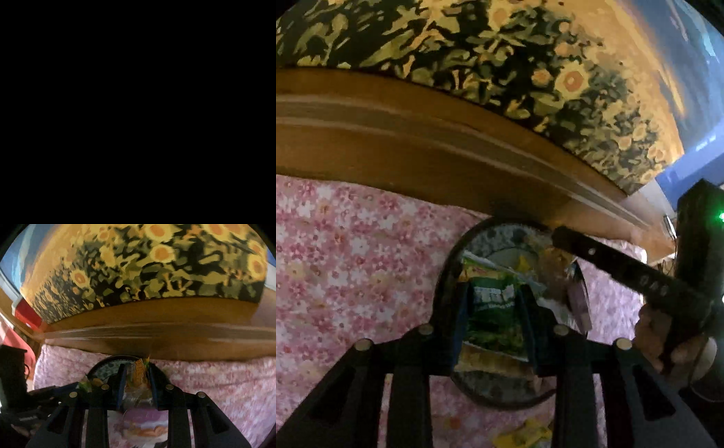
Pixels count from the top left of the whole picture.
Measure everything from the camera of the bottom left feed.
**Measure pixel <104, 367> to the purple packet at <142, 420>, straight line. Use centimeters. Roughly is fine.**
11 centimeters

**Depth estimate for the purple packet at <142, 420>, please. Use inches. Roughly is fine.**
4 inches

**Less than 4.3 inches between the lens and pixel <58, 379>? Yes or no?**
No

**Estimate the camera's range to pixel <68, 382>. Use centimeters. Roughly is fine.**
21 centimeters

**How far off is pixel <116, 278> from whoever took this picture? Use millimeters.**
97 millimeters

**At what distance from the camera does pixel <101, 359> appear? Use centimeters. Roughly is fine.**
18 centimeters

